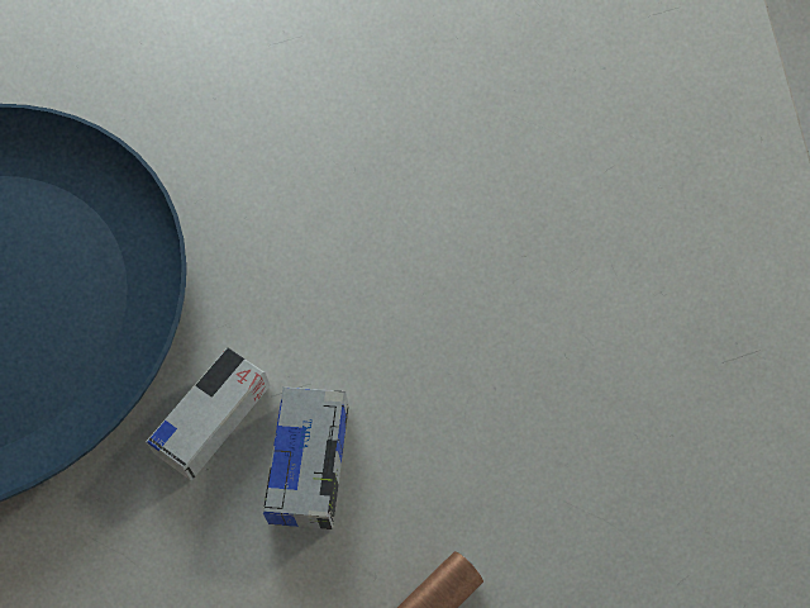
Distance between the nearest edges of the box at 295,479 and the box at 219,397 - 0.5 inches
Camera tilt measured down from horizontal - 62 deg
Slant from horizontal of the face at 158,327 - 26 deg
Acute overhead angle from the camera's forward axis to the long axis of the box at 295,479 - 10 deg
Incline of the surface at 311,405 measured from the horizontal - 0 deg
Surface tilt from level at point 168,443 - 0 deg
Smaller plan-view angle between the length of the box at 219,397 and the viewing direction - 40 deg
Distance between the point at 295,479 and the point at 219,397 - 2.2 inches
